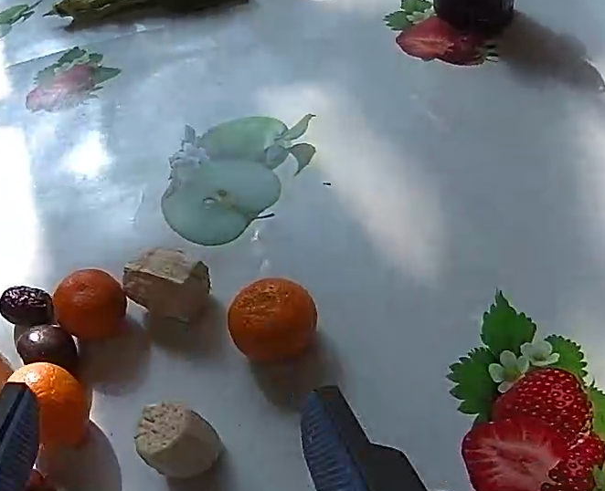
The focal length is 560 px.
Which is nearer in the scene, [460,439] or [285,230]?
[460,439]

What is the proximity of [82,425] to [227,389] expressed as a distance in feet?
0.190

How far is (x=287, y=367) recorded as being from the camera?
8.54 inches

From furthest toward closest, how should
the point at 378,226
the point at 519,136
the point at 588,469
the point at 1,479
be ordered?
the point at 519,136
the point at 378,226
the point at 588,469
the point at 1,479

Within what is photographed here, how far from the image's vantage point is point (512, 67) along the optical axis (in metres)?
0.314

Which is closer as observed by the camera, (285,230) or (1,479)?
(1,479)

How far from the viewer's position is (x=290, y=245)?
25.4 cm

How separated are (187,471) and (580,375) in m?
0.153

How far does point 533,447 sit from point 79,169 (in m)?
0.275

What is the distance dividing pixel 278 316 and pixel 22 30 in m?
0.422

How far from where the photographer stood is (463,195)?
259 mm

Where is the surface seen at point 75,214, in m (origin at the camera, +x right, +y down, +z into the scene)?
(-0.121, -0.017, 0.283)

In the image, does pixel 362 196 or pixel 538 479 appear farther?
pixel 362 196

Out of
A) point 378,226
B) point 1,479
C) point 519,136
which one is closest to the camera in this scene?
point 1,479

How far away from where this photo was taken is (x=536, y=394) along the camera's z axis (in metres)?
0.195

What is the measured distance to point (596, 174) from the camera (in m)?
0.256

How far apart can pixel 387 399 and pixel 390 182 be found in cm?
10.9

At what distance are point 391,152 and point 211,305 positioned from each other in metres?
0.120

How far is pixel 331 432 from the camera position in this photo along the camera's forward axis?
0.350 ft

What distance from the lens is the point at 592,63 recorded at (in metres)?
0.310

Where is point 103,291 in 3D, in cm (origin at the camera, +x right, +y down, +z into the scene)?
(-8.2, 1.9, 22.1)

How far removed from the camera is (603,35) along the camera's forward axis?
1.063 feet

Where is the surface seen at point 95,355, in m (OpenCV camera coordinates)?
(-0.089, 0.048, 0.228)
